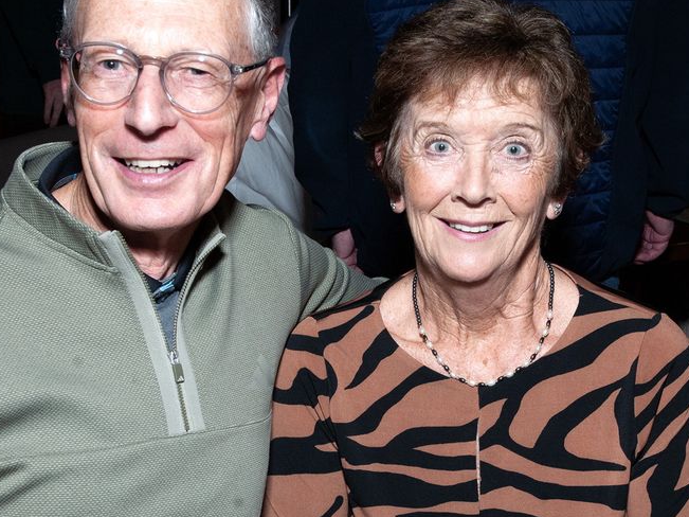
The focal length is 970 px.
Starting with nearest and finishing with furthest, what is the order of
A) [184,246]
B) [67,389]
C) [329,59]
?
[67,389] → [184,246] → [329,59]

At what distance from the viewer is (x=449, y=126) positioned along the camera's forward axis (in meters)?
1.36

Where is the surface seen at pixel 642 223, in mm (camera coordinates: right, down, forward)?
(669, -80, 2240)

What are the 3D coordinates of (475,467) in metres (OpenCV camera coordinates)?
(0.19, 0.30, 1.43)

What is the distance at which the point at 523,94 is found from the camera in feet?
4.46

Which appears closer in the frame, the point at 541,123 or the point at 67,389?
the point at 67,389

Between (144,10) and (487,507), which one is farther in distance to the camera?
(487,507)

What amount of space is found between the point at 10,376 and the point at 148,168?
0.30 meters

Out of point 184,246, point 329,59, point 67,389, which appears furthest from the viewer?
point 329,59

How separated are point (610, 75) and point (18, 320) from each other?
1.34 meters

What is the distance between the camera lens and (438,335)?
1.50 meters

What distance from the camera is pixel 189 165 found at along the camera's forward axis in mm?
1230

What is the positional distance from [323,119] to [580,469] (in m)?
1.07

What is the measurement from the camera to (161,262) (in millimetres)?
1323

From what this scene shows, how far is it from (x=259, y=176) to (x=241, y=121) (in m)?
1.32

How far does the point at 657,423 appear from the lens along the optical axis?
1411mm

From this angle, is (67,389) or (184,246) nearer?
(67,389)

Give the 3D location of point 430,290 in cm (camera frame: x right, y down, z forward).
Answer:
(13, 5, 150)

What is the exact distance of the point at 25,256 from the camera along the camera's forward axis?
115cm

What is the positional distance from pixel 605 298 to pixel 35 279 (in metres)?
0.84

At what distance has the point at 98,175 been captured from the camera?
3.97ft

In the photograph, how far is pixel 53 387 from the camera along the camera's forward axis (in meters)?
1.13

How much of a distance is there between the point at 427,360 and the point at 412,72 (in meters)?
0.43
